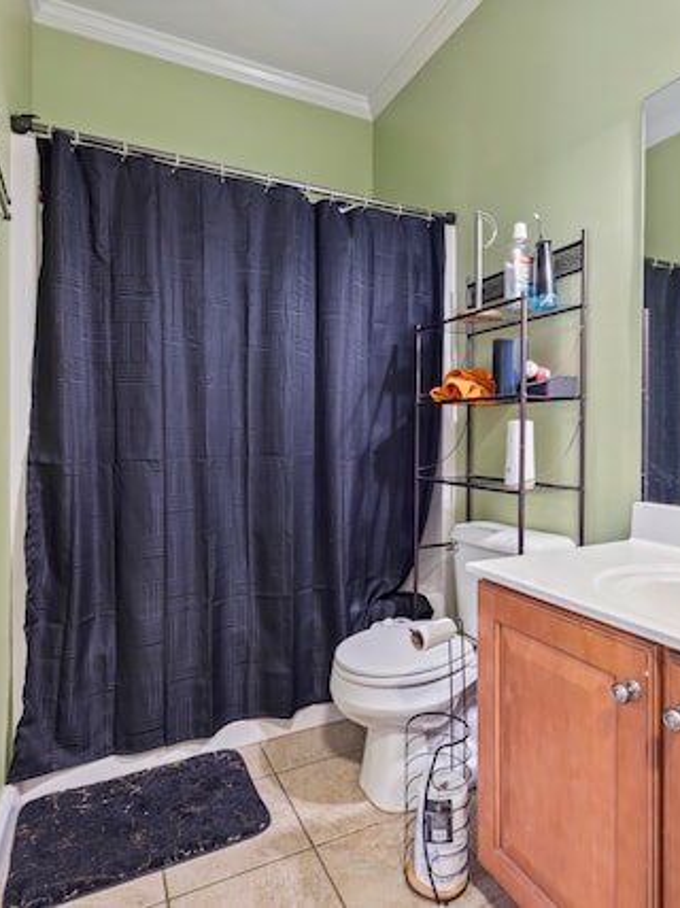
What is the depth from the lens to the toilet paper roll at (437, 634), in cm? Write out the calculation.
Edges: (410, 640), (455, 623)
Real span across the line of sight ≈ 11.9 cm
Span in the image = sqrt((455 - 410)^2 + (640 - 623)^2) = 48 px
Focal length ≈ 540 px
Distance = focal length * real span / span in the image = 540 * 11.9 / 48 = 133.9 cm
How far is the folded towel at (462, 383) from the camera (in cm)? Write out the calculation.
Edges: (430, 392), (494, 388)
Real span across the line of sight ≈ 20.9 cm
Span in the image = sqrt((494 - 430)^2 + (392 - 388)^2) = 64 px
Distance = focal length * real span / span in the image = 540 * 20.9 / 64 = 176.3 cm
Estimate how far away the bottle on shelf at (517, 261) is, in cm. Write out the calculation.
Edges: (518, 221), (516, 300)
Real span across the line of sight ≈ 23.6 cm
Span in the image = sqrt((518 - 516)^2 + (300 - 221)^2) = 79 px
Distance = focal length * real span / span in the image = 540 * 23.6 / 79 = 161.3 cm
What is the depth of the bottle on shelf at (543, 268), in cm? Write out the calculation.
Edges: (539, 214), (539, 311)
Real span across the line of sight ≈ 29.0 cm
Span in the image = 311 - 214 = 97 px
Distance = focal length * real span / span in the image = 540 * 29.0 / 97 = 161.4 cm
